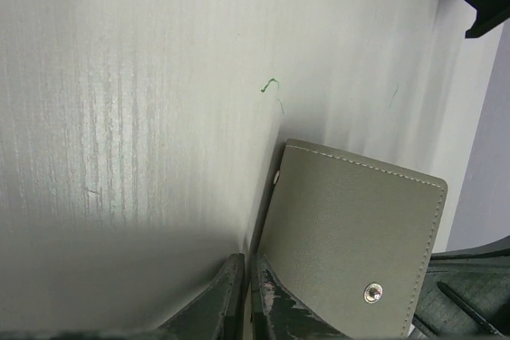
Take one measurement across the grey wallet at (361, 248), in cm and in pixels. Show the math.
Actual size ≈ 6.8 cm
Edges: (265, 221), (426, 266)
Apparent size = √((426 − 265)² + (266 − 221)²) = 167 px
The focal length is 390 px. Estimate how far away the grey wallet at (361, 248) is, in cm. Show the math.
Depth = focal length × actual size / apparent size = 390 × 6.8 / 167 = 15.9 cm
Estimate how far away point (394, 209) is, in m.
0.155
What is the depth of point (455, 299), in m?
0.195
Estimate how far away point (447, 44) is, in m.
0.314
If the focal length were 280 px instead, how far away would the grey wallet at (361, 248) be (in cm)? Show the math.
Depth = focal length × actual size / apparent size = 280 × 6.8 / 167 = 11.4 cm
